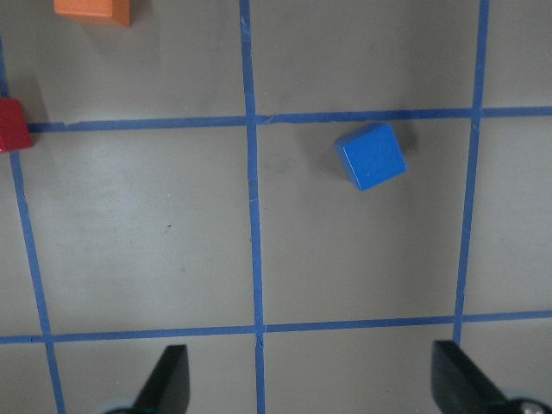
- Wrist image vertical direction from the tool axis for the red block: up
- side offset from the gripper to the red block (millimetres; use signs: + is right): -266
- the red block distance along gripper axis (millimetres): 235
